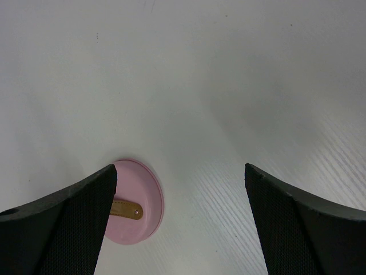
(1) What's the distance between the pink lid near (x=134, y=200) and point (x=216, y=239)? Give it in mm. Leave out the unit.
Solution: 103
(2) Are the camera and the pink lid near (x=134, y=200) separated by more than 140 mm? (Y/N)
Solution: Y
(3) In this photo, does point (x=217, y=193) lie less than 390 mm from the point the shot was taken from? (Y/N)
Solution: Y
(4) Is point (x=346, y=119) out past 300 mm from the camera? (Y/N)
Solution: N
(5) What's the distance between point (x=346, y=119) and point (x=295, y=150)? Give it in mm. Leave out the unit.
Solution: 48
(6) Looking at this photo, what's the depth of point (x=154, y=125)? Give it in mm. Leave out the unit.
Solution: 276
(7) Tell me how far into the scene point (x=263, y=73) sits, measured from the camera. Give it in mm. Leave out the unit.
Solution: 218
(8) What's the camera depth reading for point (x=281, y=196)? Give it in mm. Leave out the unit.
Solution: 94
